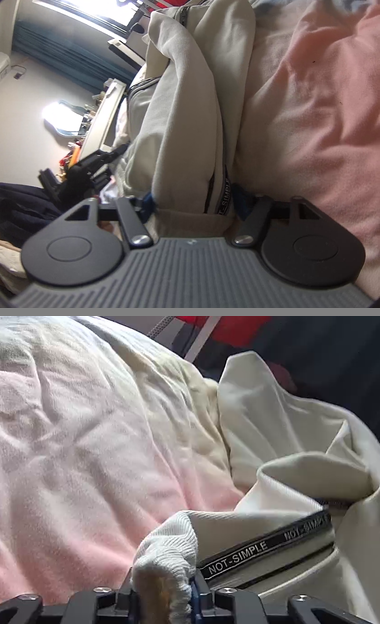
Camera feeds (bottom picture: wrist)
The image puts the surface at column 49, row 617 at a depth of 0.08 m.
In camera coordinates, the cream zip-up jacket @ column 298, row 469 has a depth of 0.34 m.
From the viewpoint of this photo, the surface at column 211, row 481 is 0.37 m away.
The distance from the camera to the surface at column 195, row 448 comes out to 0.40 m.
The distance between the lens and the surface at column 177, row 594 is 0.11 m.
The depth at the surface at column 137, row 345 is 0.49 m.
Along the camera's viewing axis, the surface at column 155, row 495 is 0.27 m out.
